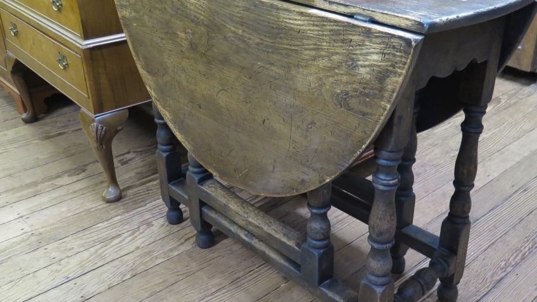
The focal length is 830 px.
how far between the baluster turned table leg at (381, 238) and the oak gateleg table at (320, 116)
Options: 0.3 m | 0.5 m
0.3 m
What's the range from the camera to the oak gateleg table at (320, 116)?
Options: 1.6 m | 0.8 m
1.6 m
